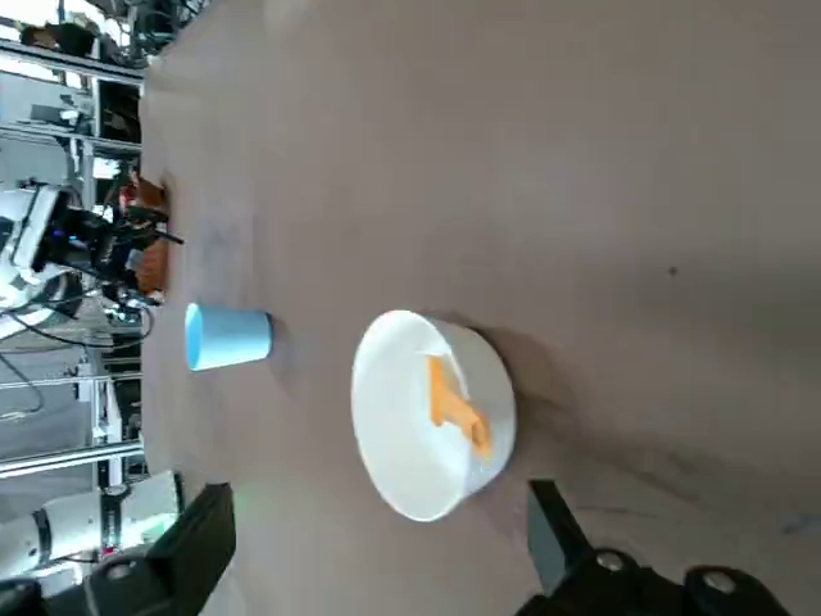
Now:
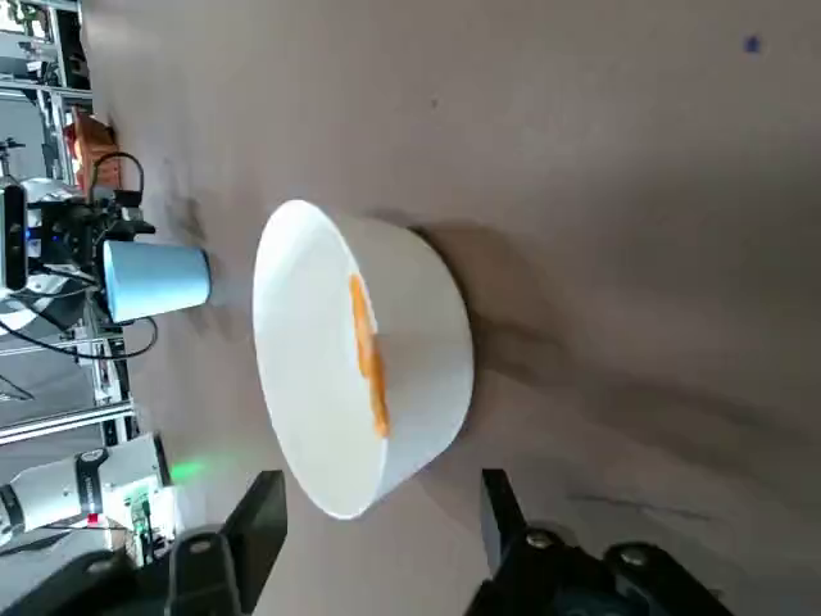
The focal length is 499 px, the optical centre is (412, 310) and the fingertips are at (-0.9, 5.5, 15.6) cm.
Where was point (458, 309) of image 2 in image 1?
[508, 387]
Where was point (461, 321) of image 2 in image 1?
[510, 394]
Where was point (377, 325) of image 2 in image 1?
[468, 395]
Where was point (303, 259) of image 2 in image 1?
[393, 345]
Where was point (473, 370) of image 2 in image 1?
[516, 427]
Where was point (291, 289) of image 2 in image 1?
[381, 363]
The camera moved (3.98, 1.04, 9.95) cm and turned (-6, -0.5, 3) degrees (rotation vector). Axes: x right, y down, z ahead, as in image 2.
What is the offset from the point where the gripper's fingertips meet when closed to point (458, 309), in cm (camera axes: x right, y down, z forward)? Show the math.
In image 1: (508, 387)
Lens distortion: small
With the camera's turn undone = (508, 387) rotated by (6, 0.5, -3) degrees = (514, 329)
Disparity in x = 514 - 458 = 56 px
Pixels from centre = 514 - 412 = 102 px
Depth = (focal length * move right - pixels from centre * move ahead) / disparity = (499 * 3.98 - 102 * 9.95) / 56 = (1986.02 - 1014.9) / 56 = 971.12 / 56 = 17.3 cm
Right of the camera = (x - centre x) * depth / focal length = (458 - 412) * 17.3 / 499 = 1.6 cm
Down from the camera = (y - centre y) * depth / focal length = (309 - 310) * 17.3 / 499 = 0.0 cm
Offset = (right, down, depth) - fingertips = (1.6, 0.0, 17.3) - (-0.9, 5.5, 15.6) = (2.5, -5.5, 1.7) cm
Between the fingers? no
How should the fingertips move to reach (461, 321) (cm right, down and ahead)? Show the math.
In image 1: (510, 394)
Lens distortion: small
With the camera's turn undone = (510, 394) rotated by (6, 0.5, -3) degrees = (516, 336)
Disparity in x = 516 - 461 = 55 px
Pixels from centre = 516 - 412 = 104 px
Depth = (focal length * move right - pixels from centre * move ahead) / disparity = (499 * 3.98 - 104 * 9.95) / 55 = (1986.02 - 1034.8) / 55 = 951.22 / 55 = 17.3 cm
Right of the camera = (x - centre x) * depth / focal length = (461 - 412) * 17.3 / 499 = 1.7 cm
Down from the camera = (y - centre y) * depth / focal length = (321 - 310) * 17.3 / 499 = 0.4 cm
Offset = (right, down, depth) - fingertips = (1.7, 0.4, 17.3) - (-0.9, 5.5, 15.6) = (2.6, -5.1, 1.7) cm
Between the fingers? no
